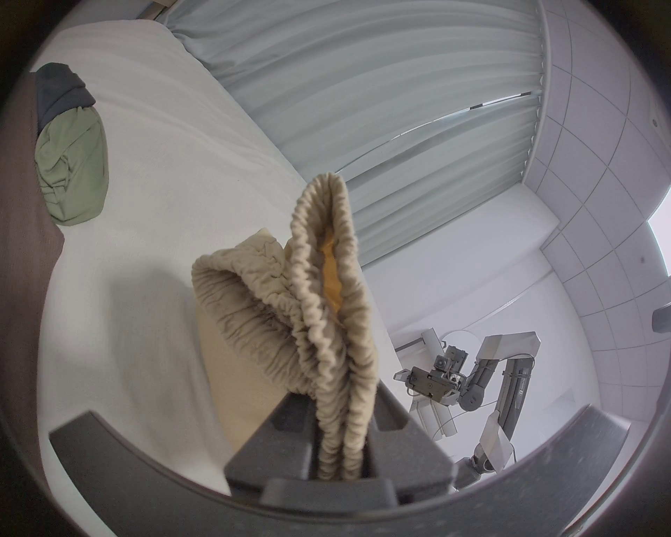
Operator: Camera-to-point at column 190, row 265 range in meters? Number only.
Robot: 0.19
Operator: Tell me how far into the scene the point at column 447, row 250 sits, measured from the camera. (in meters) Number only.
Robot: 1.98
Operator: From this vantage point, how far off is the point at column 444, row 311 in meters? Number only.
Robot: 2.26
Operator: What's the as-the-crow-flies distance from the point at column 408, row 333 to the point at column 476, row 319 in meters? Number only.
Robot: 1.02
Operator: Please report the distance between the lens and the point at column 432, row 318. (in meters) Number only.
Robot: 2.28
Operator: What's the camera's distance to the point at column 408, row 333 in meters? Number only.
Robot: 2.33
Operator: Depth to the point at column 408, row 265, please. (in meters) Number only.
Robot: 2.13
